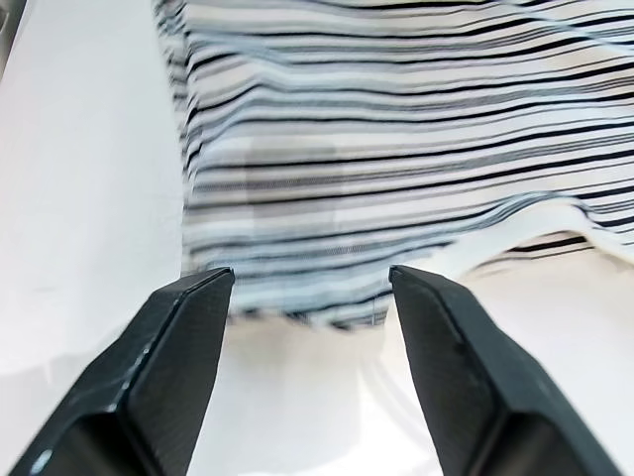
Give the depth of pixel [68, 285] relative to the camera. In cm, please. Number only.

13.8

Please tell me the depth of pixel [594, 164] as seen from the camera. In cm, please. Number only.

17.2

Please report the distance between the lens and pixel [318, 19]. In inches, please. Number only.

6.9

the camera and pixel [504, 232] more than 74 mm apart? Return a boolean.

true

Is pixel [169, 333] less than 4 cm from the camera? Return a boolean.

false

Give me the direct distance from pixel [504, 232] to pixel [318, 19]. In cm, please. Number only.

15.9

